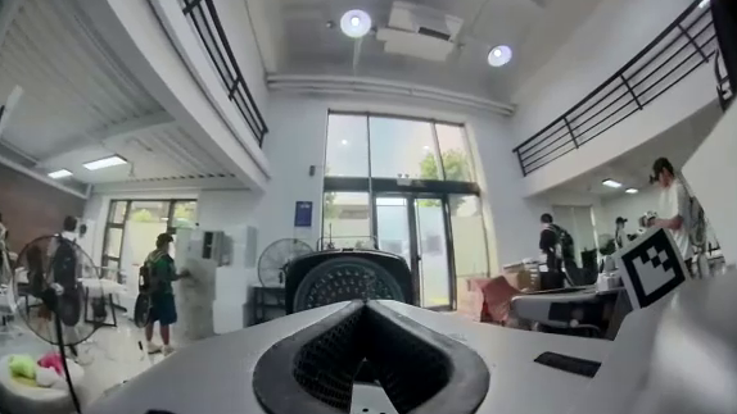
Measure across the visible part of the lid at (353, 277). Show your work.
Real size ≈ 25.4 cm
Opposite edges: (284, 283), (410, 273)
Apparent size = √((410 − 284)² + (283 − 273)²) = 126 px
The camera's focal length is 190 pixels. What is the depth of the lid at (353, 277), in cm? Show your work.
Distance = focal length × real size ÷ apparent size = 190 × 25.4 ÷ 126 = 38.3 cm
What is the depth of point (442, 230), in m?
3.942
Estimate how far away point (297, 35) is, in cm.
340.8
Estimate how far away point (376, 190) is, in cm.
390.3
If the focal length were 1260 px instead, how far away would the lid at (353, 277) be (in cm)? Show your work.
Distance = focal length × real size ÷ apparent size = 1260 × 25.4 ÷ 126 = 254.0 cm
